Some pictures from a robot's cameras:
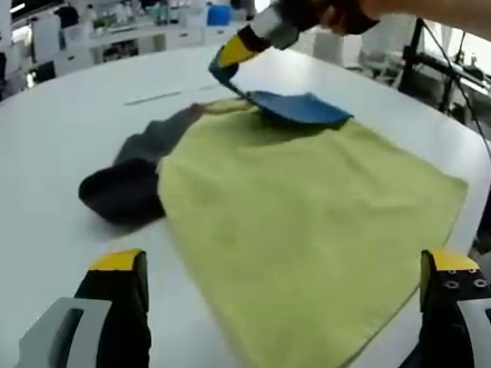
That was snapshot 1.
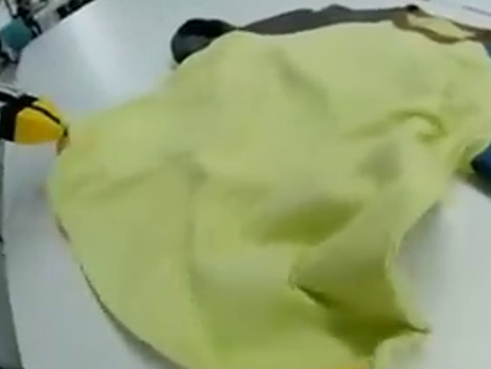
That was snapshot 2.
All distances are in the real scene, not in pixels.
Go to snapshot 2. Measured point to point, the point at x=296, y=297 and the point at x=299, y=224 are 4.6 centimeters apart.
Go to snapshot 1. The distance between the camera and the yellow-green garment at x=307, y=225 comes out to 21.4 centimeters.
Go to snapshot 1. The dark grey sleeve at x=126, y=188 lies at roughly 21.2 centimeters from the camera.
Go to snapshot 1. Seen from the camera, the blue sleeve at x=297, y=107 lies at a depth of 42.0 centimeters.
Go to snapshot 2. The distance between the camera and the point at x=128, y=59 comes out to 55.0 centimeters.
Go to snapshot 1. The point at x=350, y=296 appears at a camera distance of 15.8 centimeters.
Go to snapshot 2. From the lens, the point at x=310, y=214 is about 18.5 centimeters away.
